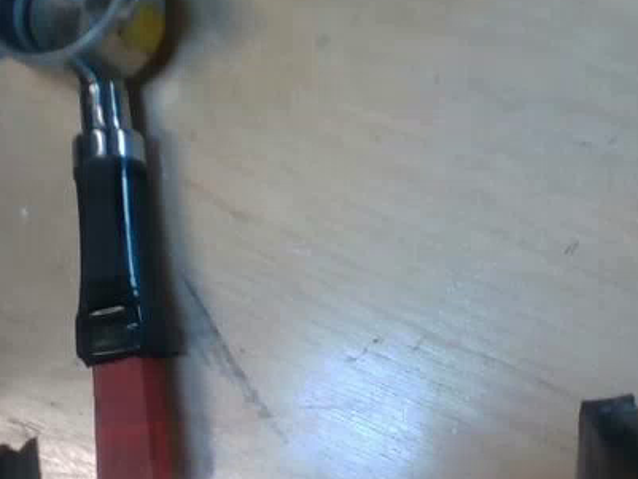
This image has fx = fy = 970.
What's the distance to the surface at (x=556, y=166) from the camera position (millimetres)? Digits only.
324

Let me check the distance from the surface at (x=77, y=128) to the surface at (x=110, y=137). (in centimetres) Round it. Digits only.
3

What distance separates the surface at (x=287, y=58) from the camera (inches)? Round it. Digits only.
14

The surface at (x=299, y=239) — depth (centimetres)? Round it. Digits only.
34

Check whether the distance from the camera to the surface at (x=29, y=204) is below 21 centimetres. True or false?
False

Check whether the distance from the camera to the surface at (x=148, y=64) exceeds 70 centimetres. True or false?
False

